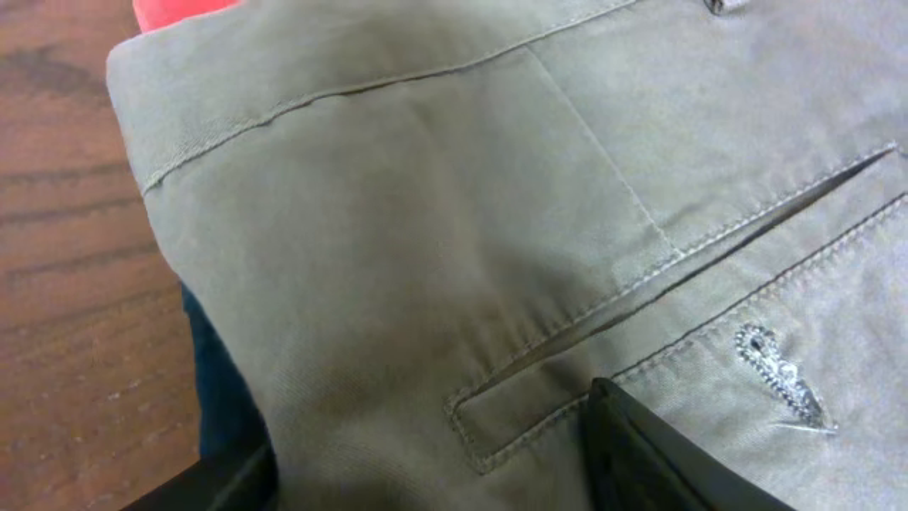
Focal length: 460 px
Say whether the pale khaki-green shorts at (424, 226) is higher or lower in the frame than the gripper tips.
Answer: higher
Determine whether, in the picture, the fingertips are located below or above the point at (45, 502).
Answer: above
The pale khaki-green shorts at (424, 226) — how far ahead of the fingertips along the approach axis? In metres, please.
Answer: 0.014 metres
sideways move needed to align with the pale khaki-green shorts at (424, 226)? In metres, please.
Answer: 0.005 metres left
